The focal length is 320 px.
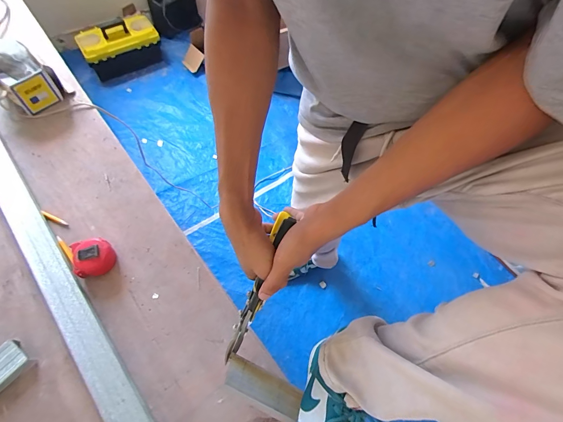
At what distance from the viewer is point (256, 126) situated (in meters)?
0.376

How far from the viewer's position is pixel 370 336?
37.6cm

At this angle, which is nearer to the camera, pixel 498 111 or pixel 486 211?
pixel 498 111

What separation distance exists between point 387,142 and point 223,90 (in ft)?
0.668

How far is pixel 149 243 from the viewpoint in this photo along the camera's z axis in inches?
23.85

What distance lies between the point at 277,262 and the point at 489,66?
0.949 feet

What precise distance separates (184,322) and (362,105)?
0.445m

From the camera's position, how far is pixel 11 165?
677 millimetres

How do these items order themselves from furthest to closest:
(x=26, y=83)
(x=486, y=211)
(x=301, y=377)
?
1. (x=301, y=377)
2. (x=26, y=83)
3. (x=486, y=211)

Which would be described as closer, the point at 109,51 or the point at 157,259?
the point at 157,259

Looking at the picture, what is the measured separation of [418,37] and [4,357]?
2.306 feet

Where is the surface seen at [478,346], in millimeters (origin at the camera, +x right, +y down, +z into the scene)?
(152, 105, 244)

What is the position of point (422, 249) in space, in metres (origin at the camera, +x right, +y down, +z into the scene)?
(0.644, 0.174, 1.436)

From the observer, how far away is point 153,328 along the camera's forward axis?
0.538 metres

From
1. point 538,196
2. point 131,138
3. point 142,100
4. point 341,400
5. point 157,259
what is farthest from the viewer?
point 142,100

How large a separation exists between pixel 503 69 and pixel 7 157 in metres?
0.894

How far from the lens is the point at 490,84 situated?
26.2cm

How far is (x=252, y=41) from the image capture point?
1.101 feet

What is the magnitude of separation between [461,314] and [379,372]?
0.127 metres

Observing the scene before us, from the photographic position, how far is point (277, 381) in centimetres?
47.6

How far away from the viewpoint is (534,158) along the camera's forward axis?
269 millimetres

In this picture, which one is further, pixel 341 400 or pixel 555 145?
pixel 341 400

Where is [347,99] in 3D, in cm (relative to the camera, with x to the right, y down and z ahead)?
(7.4, -12.6, 35.6)
